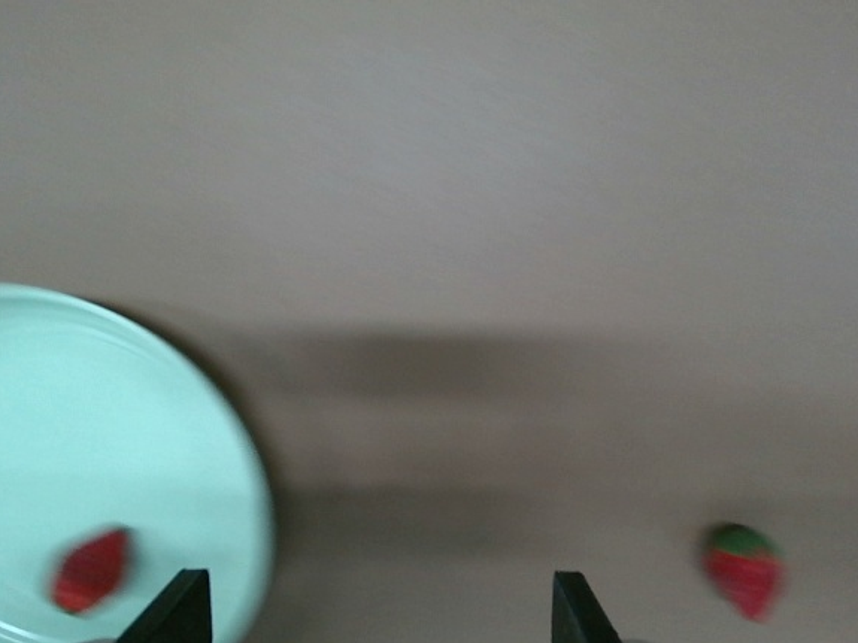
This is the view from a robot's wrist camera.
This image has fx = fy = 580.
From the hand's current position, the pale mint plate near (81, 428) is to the left.
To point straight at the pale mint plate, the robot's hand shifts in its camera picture up.
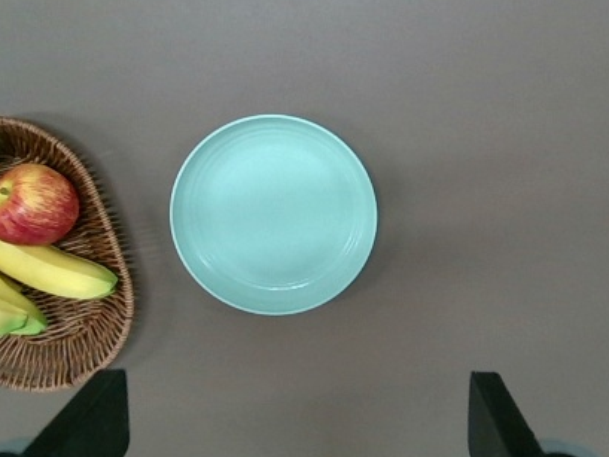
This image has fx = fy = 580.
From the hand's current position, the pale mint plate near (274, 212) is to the left.
